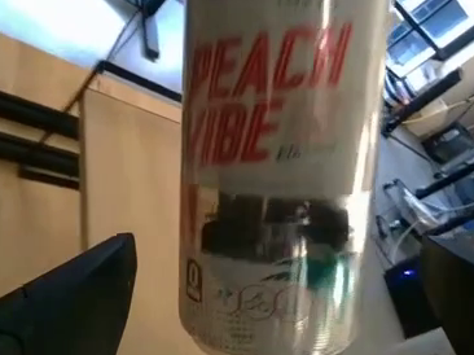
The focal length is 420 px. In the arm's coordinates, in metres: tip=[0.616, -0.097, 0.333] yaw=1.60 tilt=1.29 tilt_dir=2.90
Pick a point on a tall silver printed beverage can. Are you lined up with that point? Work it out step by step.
Tall silver printed beverage can: at (288, 4)
Spot straight below the gripper: (289, 249)
Offset right in the picture: about -0.037 m
Offset up in the picture: about 0.026 m
Picture right, in the arm's axes = (cos(yaw), sin(yaw)) = (cos(1.60), sin(1.60)) = (-0.029, 1.000)
Picture up, in the arm's axes = (-sin(yaw), cos(yaw)) = (-1.000, -0.029)
Move = offset right * picture right + offset up * picture up = -0.037 * (-0.029, 1.000) + 0.026 * (-1.000, -0.029) = (-0.025, -0.038) m
Goal = tip + move = (0.616, -0.097) + (-0.025, -0.038) = (0.591, -0.135) m
Length of the move = sqrt((-0.025)^2 + (-0.038)^2) = 0.045 m
Lined up (within 0.02 m)? 0.045 >= 0.02, so no
